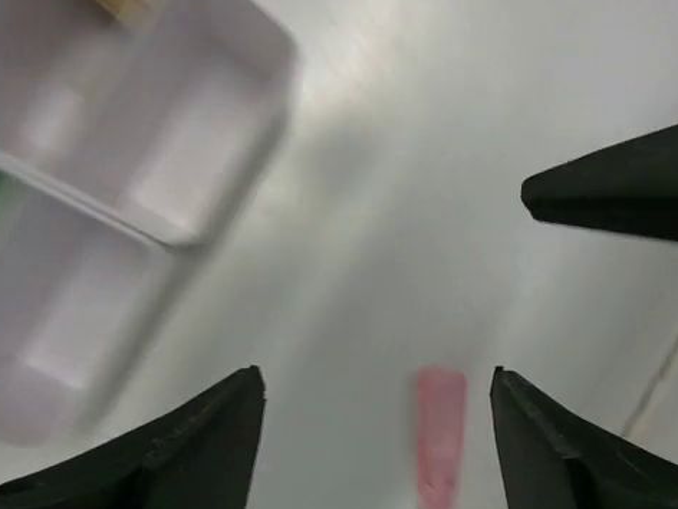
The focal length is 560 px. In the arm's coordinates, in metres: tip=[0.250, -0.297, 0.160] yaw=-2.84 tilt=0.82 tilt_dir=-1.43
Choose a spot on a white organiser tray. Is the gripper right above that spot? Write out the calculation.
White organiser tray: pixel (52, 51)
Going straight down, the gripper lands at: (337, 329)
Gap right in the picture ≈ -0.127 m
Gap up in the picture ≈ 0.128 m
Picture right, in the arm's axes = (cos(yaw), sin(yaw)) = (cos(-2.84), sin(-2.84)) = (-0.955, -0.297)
Picture up, in the arm's axes = (-sin(yaw), cos(yaw)) = (0.297, -0.955)
Move = gap right × picture right + gap up × picture up = -0.127 × (-0.955, -0.297) + 0.128 × (0.297, -0.955) = (0.159, -0.085) m
Goal = tip + move = (0.250, -0.297) + (0.159, -0.085) = (0.409, -0.382) m
Distance to move = √(0.159² + (-0.085)²) = 0.180 m
Lined up (within 0.02 m)? 0.180 ≥ 0.02, so no
